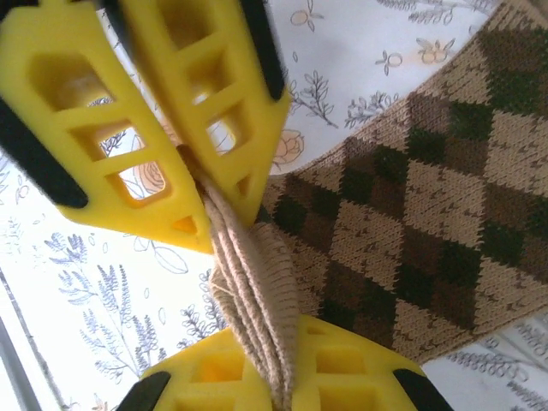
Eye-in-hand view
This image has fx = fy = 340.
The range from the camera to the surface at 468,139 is 11cm.
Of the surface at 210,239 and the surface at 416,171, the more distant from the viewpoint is the surface at 416,171.
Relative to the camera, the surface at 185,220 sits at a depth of 8cm.
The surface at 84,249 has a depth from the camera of 17cm.
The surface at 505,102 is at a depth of 11cm.
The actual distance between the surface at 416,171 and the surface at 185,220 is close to 8cm.
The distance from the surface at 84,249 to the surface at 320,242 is 12cm.
